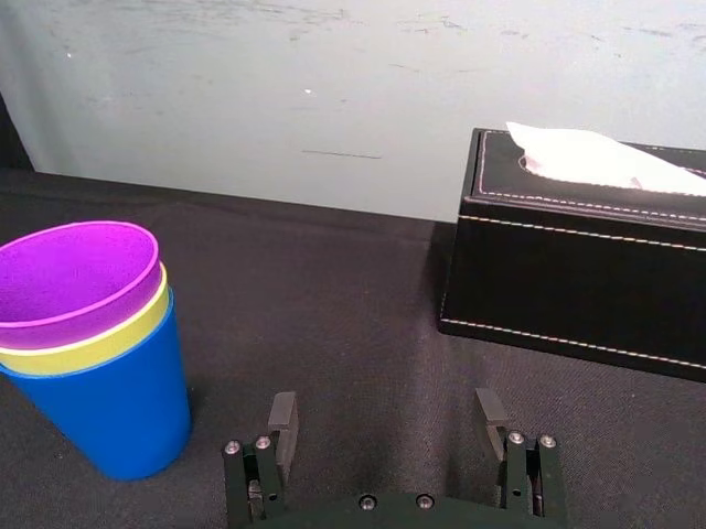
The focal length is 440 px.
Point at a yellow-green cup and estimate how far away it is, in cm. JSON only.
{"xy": [83, 348], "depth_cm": 13.9}
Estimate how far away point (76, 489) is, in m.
0.193
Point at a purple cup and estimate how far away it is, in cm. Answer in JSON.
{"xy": [75, 273], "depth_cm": 18.2}
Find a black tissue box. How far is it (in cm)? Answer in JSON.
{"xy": [579, 282], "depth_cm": 23.4}
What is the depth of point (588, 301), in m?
0.239
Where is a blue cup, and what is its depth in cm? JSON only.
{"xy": [105, 405], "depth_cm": 15.6}
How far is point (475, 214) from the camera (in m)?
0.227
